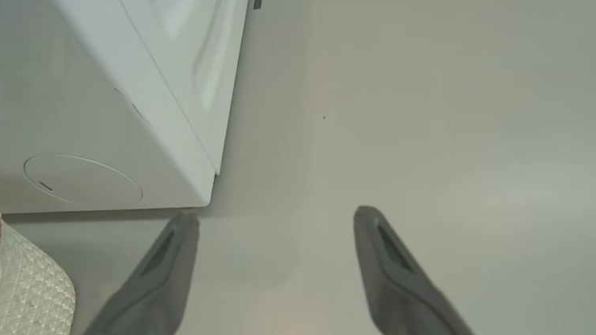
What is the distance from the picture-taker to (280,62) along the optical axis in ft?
1.75

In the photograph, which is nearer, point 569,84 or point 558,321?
point 558,321

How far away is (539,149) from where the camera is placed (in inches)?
16.13

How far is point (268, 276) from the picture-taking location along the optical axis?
1.262 feet

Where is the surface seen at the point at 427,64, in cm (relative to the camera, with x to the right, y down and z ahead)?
(15.9, -12.5, 49.0)

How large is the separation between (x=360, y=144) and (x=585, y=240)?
223 millimetres

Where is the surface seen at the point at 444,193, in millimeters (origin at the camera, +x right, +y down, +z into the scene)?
(146, 26, 399)

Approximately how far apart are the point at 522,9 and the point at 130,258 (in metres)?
0.57

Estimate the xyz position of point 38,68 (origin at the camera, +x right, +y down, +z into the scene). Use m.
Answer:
(-0.165, -0.064, 0.241)

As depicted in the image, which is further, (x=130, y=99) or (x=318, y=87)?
(x=318, y=87)

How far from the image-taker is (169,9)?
325 millimetres

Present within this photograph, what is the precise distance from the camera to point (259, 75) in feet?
1.74

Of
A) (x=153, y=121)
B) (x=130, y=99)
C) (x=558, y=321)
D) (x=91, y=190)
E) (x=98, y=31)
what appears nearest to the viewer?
(x=98, y=31)

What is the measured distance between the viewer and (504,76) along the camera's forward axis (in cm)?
46.4

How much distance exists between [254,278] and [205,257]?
0.193ft

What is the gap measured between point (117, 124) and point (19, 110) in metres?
0.07

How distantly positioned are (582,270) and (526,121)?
0.529ft

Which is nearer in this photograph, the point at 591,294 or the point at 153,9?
the point at 153,9

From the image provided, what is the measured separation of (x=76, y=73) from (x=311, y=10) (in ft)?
1.33

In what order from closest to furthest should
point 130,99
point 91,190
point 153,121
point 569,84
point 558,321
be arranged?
point 130,99 → point 153,121 → point 558,321 → point 91,190 → point 569,84

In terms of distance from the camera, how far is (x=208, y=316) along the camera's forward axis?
1.228 feet

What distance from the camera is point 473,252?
36.4cm

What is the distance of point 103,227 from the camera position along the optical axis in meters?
0.45
